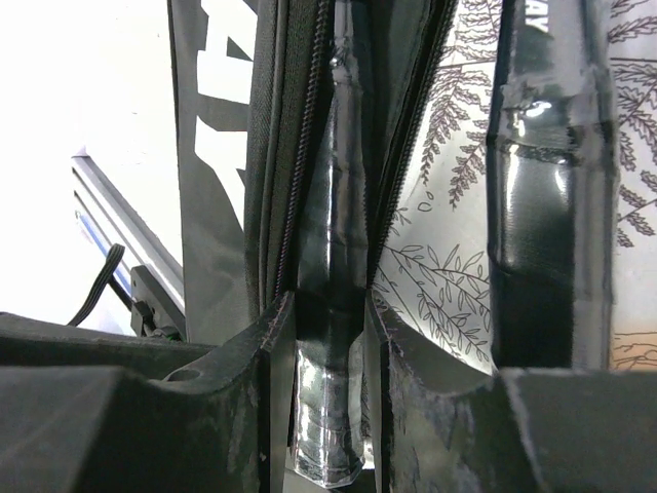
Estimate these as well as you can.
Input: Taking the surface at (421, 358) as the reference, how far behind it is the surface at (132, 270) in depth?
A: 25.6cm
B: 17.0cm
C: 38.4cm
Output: A
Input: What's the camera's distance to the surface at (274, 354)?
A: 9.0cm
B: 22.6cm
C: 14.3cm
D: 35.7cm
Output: A
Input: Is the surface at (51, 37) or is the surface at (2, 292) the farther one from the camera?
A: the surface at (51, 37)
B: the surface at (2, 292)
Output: B
